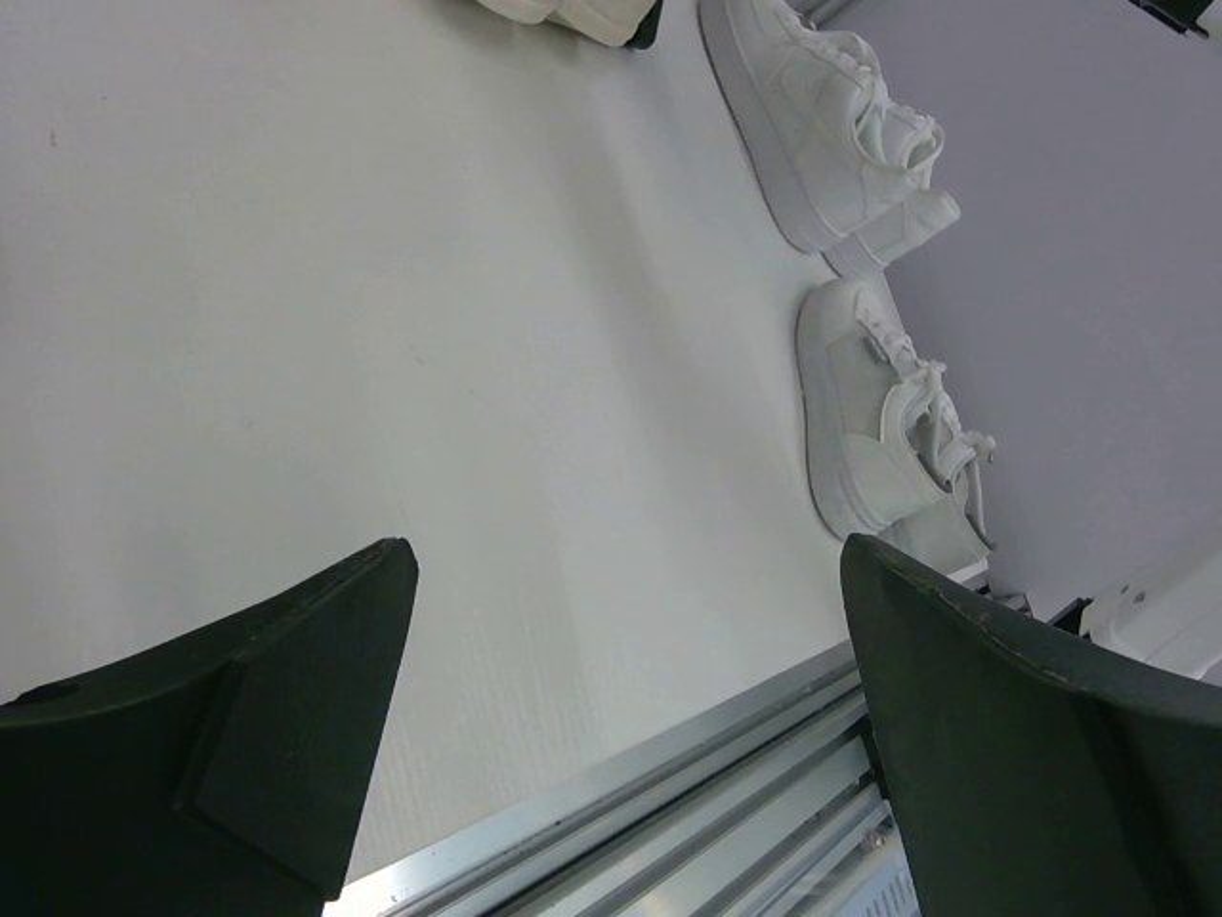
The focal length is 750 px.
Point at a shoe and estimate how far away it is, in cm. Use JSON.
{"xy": [837, 153], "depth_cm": 61.5}
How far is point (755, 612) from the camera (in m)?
0.458
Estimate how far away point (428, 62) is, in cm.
40.7
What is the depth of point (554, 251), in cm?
43.2
